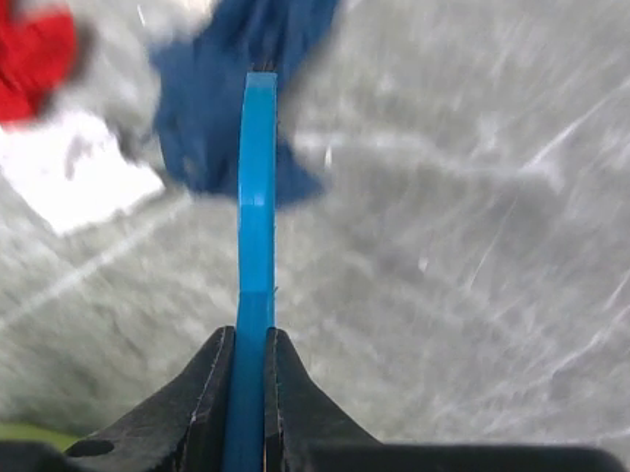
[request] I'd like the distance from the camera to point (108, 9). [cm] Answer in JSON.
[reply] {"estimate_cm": 28.0}
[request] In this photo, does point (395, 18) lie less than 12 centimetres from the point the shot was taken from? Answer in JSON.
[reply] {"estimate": false}
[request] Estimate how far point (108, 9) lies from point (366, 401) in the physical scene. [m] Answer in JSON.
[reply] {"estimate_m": 0.251}
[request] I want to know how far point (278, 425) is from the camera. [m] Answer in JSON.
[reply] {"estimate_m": 0.085}
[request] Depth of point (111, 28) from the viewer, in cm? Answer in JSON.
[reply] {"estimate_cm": 28.2}
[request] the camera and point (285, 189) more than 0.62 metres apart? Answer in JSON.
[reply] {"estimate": false}
